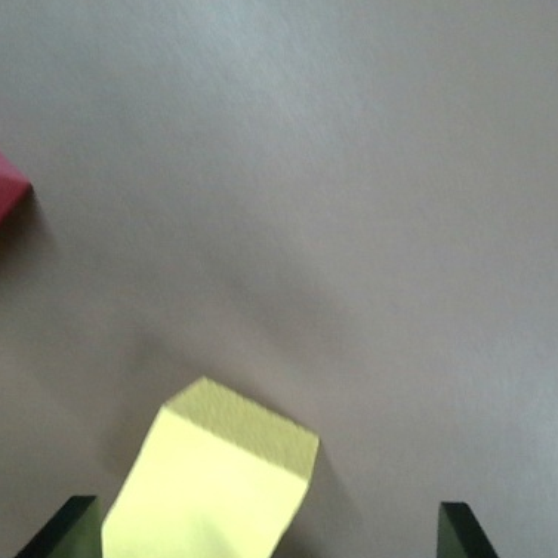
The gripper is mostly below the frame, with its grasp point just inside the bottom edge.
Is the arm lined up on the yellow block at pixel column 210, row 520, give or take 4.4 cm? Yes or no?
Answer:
yes
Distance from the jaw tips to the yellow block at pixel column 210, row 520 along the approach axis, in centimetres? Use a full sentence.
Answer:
The gripper's remaining advance to be level with the yellow block at pixel column 210, row 520 is 4.0 cm.
